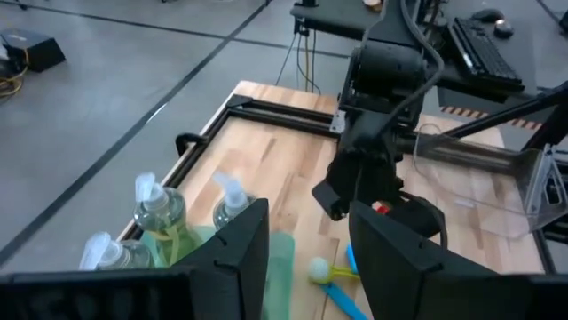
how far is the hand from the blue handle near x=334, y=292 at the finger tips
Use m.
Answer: 0.429 meters
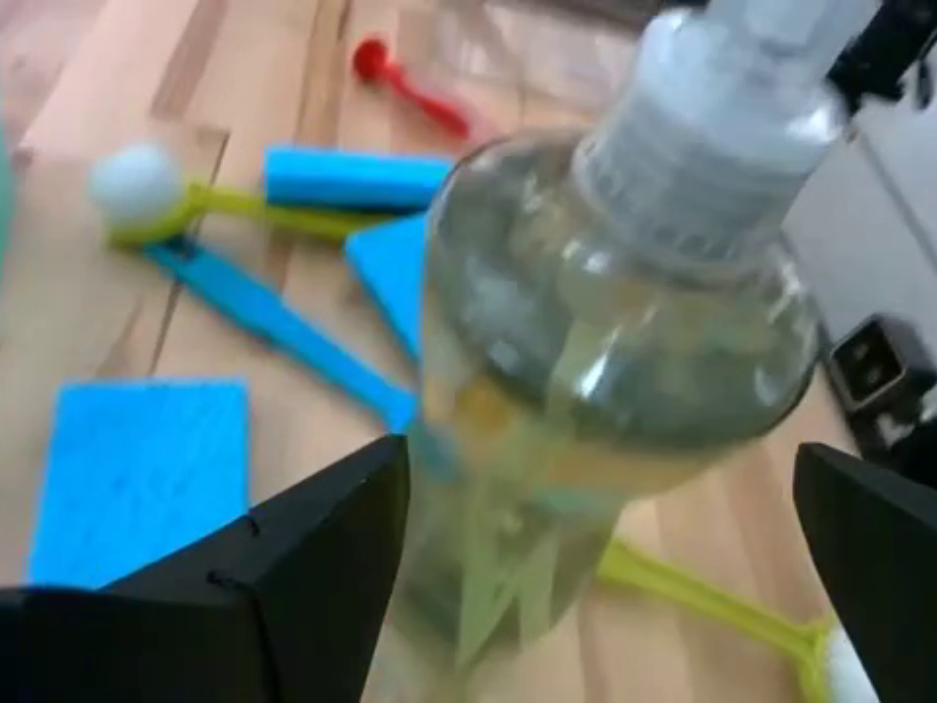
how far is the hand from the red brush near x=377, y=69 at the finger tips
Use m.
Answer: 0.411 meters
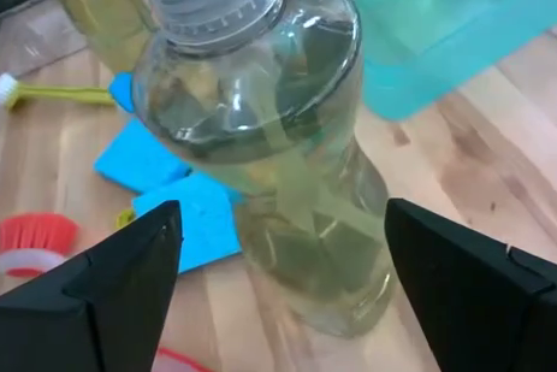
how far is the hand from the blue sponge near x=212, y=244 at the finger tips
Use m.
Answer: 0.177 meters
